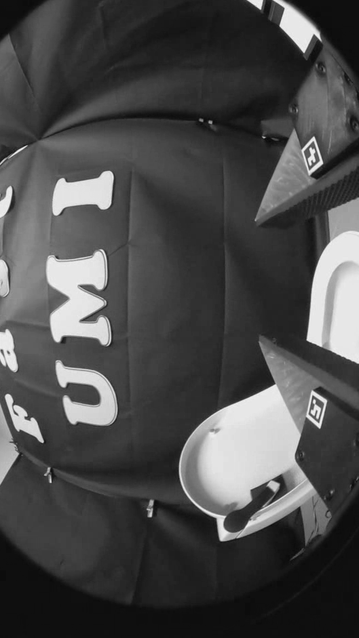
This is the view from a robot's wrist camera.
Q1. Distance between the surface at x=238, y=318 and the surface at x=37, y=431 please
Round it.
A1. My estimate is 131 cm.

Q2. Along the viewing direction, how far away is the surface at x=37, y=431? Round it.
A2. Somewhere near 82 cm.

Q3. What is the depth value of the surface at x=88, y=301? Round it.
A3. 74 cm or so.

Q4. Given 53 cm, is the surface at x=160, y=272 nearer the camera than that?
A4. No.

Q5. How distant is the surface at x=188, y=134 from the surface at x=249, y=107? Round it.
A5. ~34 cm

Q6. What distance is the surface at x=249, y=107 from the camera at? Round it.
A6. Around 50 cm.

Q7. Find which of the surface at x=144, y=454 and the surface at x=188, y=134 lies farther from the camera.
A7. That would be the surface at x=144, y=454.

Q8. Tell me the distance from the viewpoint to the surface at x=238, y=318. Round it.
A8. Roughly 81 cm from the viewpoint.

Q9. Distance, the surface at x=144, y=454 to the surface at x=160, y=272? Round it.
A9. 85 cm

